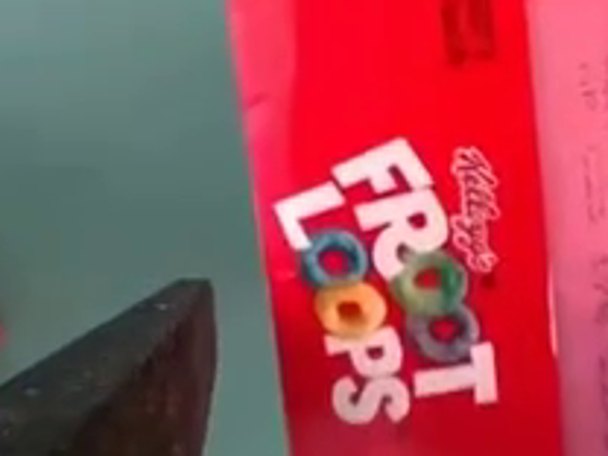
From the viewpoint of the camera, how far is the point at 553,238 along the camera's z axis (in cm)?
9.6

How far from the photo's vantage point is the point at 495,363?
3.90 inches

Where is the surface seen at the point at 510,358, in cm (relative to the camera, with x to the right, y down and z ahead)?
(2.2, 1.3, 9.9)

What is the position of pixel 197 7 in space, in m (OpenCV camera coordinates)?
(-0.024, -0.050, 0.211)

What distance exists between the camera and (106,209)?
0.222 meters

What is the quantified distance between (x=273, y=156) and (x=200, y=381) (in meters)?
0.025

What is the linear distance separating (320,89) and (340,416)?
35 millimetres

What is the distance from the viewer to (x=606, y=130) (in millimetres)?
95

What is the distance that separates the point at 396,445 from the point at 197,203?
12.7cm

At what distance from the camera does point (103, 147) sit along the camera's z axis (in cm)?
21.9

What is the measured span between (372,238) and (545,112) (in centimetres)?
2.2

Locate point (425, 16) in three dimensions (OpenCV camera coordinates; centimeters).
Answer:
(1.2, -2.1, 9.2)

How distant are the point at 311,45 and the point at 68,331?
5.98 inches

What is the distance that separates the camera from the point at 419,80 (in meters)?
0.094

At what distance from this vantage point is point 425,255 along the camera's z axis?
97mm

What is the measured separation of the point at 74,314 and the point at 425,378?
5.67 inches

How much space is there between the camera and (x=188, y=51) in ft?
0.701

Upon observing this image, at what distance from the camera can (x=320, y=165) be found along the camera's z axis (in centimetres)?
9.7
